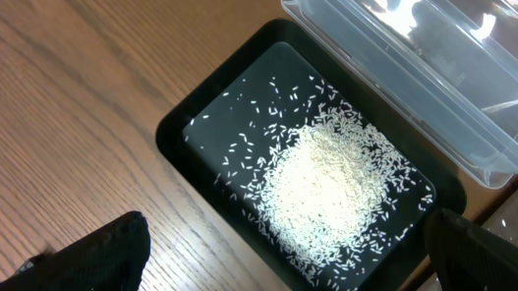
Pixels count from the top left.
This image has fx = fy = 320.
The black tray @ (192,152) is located 26.1 centimetres from the end effector's fingertips.
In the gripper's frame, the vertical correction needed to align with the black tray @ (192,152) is 11.2 centimetres down.
